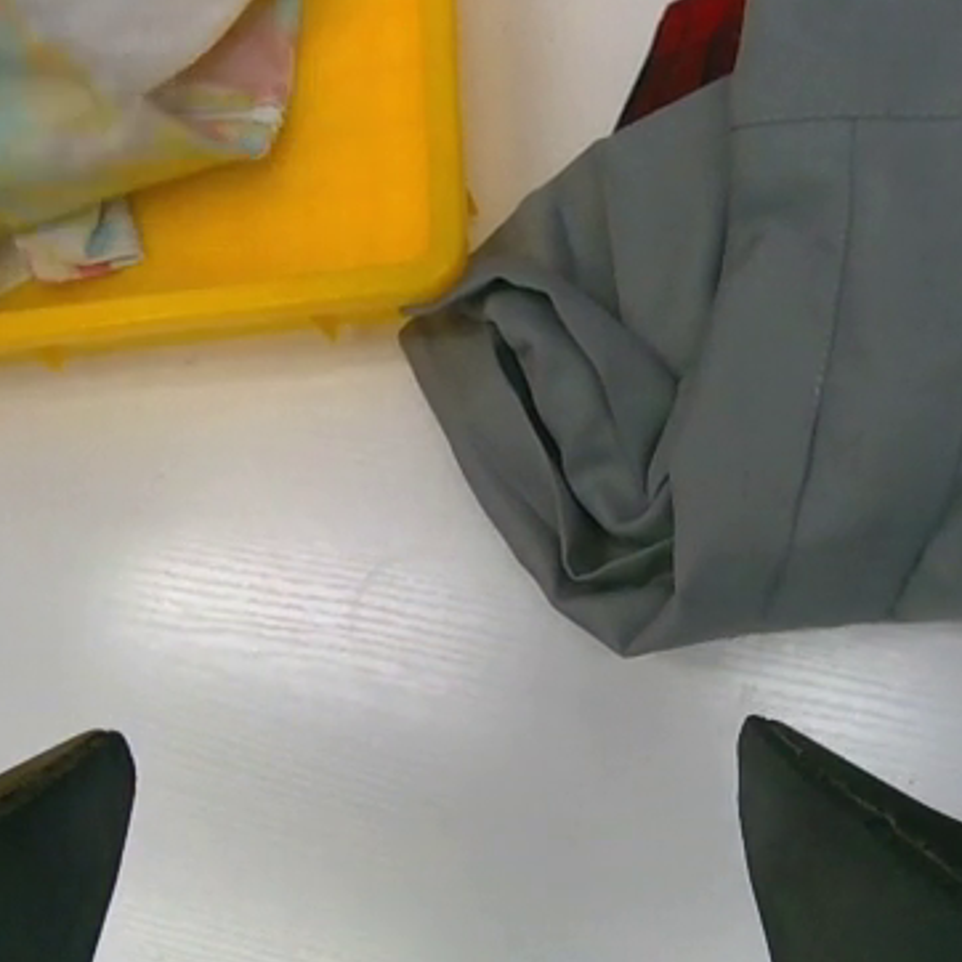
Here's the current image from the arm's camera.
**how far left or right do the fingers have to go to be in line with the grey skirt near (942, 314)
Say it as you would aloud.**
Right by one hundred thirty-six millimetres.

**How far laterally do the gripper fingers have to travel to be aligned with the plaid skirt near (689, 35)? Say it as you would aloud.**
Right by ninety-one millimetres.

**Approach-axis distance from fingertips to the grey skirt near (942, 314), please. Say it as you would aloud.**
One hundred sixty-five millimetres.

